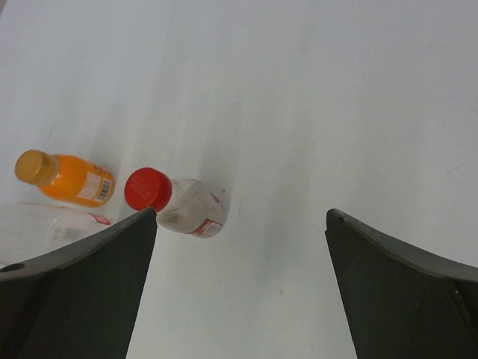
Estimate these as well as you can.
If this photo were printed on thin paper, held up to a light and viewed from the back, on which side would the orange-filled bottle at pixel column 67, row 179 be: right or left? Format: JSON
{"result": "right"}
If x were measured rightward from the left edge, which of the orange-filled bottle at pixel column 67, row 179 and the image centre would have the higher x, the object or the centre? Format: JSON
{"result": "the centre"}
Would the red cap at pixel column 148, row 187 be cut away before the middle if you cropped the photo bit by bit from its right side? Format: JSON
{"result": "no"}
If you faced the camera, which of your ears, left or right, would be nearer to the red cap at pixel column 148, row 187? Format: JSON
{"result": "right"}
